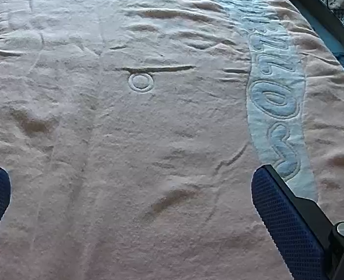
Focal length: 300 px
> Compute the depth of the pink blanket @ x=80, y=93 in camera coordinates. Report lengths in cm.
27
> Say which is more distant from the camera: the point at x=219, y=263 or the point at x=2, y=113.
point at x=2, y=113
> Give the 3D distance separating the point at x=2, y=113 and the pink blanket @ x=80, y=93. Report lengths in cm.
8
> Quick sanity check: the point at x=323, y=84 more than 50 cm out from the camera?
No
> I need the actual distance from the point at x=282, y=192 to the point at x=219, y=263, not the on-screen one. Report lengths in cm.
13
> Compare the depth of the point at x=142, y=92 and the point at x=226, y=4; which is closer to the camera?
point at x=142, y=92
